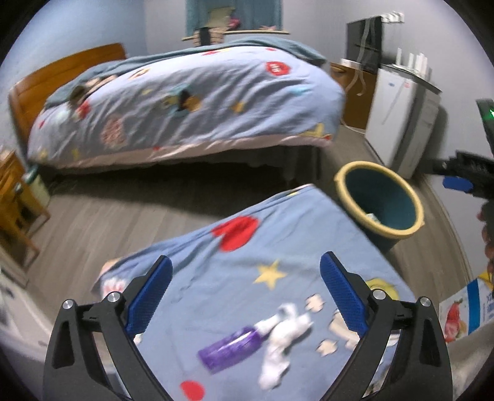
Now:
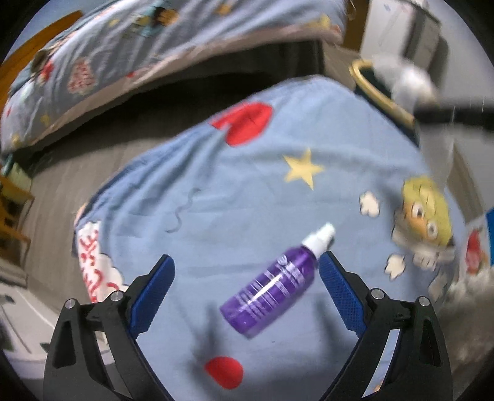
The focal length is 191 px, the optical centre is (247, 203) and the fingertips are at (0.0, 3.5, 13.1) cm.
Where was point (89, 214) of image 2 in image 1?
[115, 271]
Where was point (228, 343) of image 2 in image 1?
[198, 373]
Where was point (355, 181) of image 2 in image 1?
[308, 285]
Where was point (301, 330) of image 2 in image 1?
[246, 376]
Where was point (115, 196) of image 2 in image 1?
[138, 267]
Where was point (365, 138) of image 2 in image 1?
[327, 249]
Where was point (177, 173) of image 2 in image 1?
[184, 264]
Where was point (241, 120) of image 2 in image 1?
[233, 230]
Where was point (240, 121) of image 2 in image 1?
[233, 231]
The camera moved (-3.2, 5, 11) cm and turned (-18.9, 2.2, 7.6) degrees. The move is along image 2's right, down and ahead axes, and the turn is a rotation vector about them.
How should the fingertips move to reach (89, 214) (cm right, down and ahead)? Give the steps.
Match in image 1: (115, 271)
Lens distortion: too large to triangulate
Depth by eye ~ 19.2 cm
Right of the camera ~ -21.4 cm
Down from the camera ~ 1.4 cm
Offset = (right, down, depth) - fingertips = (-21.4, 1.4, 19.2) - (0.0, 3.5, 13.1) = (-21.4, -2.1, 6.1) cm
Between the fingers? no
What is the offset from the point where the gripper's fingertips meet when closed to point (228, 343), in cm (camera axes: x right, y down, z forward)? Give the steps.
Match in image 1: (198, 373)
Lens distortion: too large to triangulate
Depth by eye ~ 13.8 cm
Right of the camera ~ -1.7 cm
Down from the camera ~ 12.7 cm
Offset = (right, down, depth) - fingertips = (-1.7, 12.7, 13.8) - (0.0, 3.5, 13.1) = (-1.7, 9.2, 0.7) cm
Between the fingers? no
